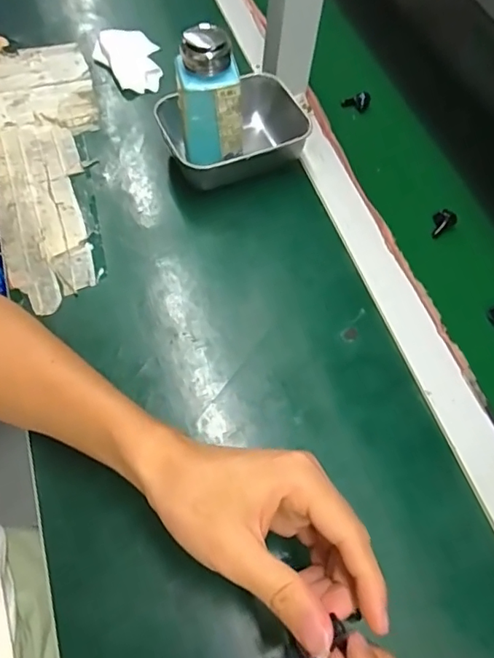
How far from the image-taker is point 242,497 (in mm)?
266

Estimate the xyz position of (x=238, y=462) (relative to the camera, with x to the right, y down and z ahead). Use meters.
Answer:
(-0.004, 0.071, 0.276)

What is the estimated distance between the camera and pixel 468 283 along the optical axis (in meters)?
0.492

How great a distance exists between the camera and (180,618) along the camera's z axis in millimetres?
338

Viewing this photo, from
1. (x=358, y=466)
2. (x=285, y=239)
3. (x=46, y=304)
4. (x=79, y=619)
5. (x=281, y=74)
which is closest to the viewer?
(x=79, y=619)

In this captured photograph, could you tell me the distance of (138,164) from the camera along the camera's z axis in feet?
1.716

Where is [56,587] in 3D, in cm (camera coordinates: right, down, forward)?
(-12.6, 17.2, 34.5)

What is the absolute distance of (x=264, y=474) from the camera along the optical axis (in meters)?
0.267

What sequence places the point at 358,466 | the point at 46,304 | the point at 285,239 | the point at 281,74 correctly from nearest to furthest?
1. the point at 358,466
2. the point at 46,304
3. the point at 285,239
4. the point at 281,74

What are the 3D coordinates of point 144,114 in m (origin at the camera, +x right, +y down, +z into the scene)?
(-0.111, -0.232, 0.562)

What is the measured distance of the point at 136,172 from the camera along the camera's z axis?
1.696 ft

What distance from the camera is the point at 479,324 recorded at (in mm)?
464

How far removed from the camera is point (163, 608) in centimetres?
34.2

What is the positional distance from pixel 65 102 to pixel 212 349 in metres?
0.341

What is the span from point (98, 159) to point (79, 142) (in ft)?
0.111

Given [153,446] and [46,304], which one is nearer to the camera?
[153,446]

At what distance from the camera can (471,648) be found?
326 mm

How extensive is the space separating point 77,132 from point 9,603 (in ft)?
1.496

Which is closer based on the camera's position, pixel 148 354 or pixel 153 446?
pixel 153 446

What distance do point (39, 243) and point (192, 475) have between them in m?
0.289

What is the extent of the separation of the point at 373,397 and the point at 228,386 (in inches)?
4.51

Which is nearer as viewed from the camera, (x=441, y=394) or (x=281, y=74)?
(x=441, y=394)

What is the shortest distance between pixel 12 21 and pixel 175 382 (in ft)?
1.732
